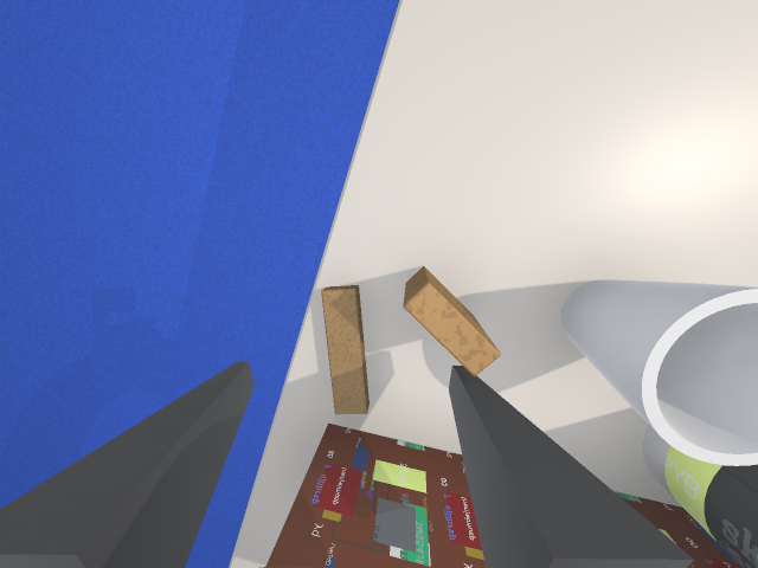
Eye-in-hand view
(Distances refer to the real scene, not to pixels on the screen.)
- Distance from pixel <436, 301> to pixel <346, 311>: 6.2 centimetres
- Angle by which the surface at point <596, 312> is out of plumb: 8 degrees
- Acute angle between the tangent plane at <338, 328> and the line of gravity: 90 degrees
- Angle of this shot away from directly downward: 12 degrees
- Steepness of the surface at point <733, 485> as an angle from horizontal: 90 degrees
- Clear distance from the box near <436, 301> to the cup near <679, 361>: 3.7 centimetres
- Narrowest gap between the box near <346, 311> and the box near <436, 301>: 2.6 centimetres
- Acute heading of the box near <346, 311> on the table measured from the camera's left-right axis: 86 degrees
